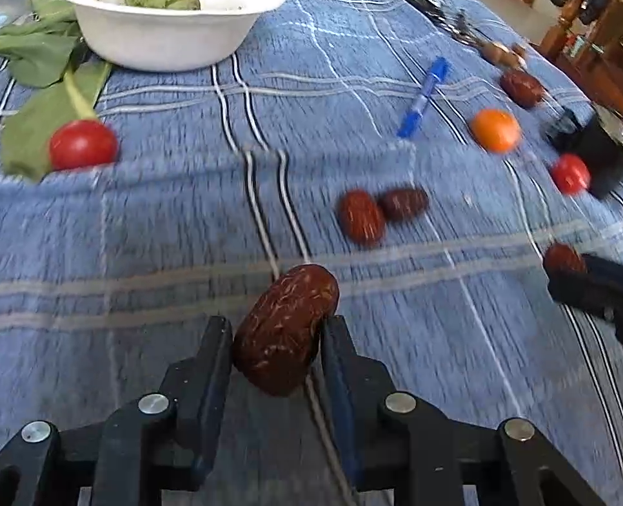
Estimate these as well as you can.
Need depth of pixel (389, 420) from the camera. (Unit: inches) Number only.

3.0

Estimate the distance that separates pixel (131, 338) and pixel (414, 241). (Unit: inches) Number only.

5.3

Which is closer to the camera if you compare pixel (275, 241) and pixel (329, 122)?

pixel (275, 241)

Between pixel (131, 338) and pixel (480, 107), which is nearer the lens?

pixel (131, 338)

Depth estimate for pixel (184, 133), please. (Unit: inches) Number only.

7.6

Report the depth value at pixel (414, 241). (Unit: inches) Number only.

7.5

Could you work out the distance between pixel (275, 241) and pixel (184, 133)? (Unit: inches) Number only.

3.1

